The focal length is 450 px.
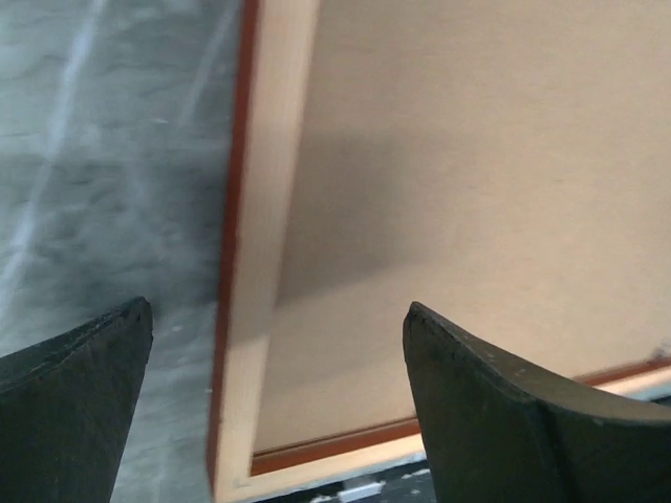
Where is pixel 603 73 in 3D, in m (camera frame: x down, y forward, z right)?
(-0.071, 0.190, 0.107)

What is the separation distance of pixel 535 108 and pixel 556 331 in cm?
14.2

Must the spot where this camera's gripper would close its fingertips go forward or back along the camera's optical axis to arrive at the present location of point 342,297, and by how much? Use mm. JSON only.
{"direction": "forward", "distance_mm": 37}

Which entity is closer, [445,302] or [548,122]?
[548,122]

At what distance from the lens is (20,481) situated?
0.072 m

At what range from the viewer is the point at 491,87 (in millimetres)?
169

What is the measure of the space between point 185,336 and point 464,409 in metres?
0.103

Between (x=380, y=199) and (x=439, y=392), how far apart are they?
0.079 metres

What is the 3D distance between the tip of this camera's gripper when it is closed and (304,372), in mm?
59

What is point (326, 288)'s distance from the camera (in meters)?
0.179

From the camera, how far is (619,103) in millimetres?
203

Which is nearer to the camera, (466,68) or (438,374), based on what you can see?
(438,374)

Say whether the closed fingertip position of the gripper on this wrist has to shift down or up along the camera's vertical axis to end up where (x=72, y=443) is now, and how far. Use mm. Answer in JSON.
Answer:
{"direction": "down", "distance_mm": 22}

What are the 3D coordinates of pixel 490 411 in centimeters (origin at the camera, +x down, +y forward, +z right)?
(2.9, 8.5, 2.8)

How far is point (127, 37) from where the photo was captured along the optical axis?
0.360 feet

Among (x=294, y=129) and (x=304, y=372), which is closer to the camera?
(x=294, y=129)

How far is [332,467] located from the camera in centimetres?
23.0

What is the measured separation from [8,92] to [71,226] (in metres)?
0.038

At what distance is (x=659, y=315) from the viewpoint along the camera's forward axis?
31.8 cm

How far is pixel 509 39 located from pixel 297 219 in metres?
0.097

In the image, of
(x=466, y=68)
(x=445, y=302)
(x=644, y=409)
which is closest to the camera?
(x=644, y=409)

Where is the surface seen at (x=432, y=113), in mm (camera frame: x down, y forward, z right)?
(-48, 163, 34)

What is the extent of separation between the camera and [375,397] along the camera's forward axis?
22.8 centimetres

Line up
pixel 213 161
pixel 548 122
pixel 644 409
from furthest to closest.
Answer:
pixel 548 122
pixel 213 161
pixel 644 409

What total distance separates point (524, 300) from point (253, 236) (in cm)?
16.0

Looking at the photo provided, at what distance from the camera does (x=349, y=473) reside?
251 mm

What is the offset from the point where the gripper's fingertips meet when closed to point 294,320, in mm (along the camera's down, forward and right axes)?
(9, 31, 3)
